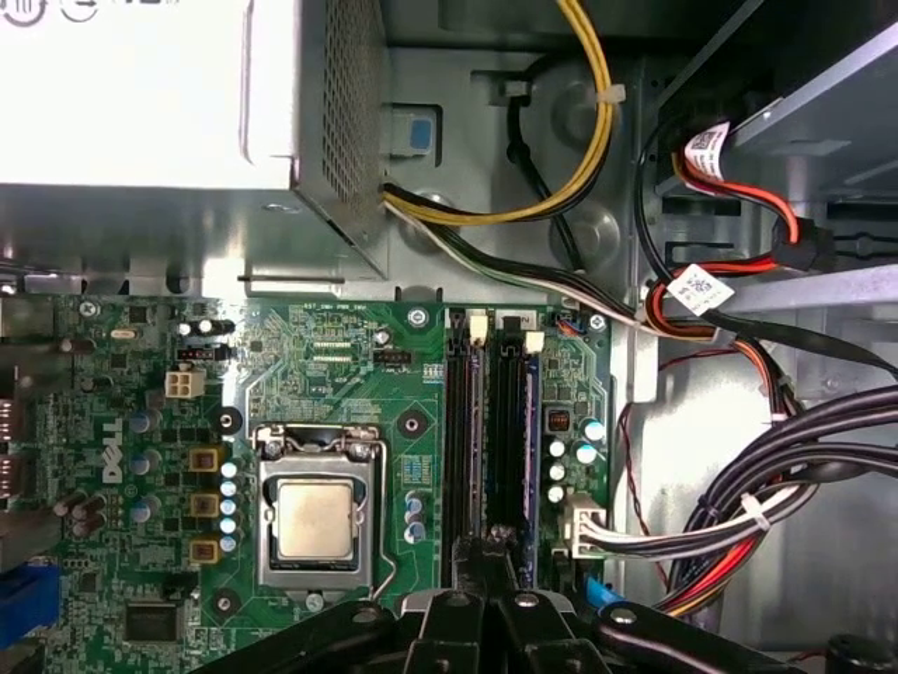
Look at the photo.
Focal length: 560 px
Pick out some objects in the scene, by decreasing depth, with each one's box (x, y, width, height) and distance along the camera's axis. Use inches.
green motherboard: [11, 296, 599, 378], 8.9 in
black cable bundle: [429, 226, 205, 91], 8.8 in
silver CPU processor: [254, 424, 132, 177], 8.7 in
white power connector: [164, 369, 42, 30], 8.5 in
white power connector: [563, 493, 45, 66], 8.1 in
black cable bundle: [665, 386, 233, 218], 6.8 in

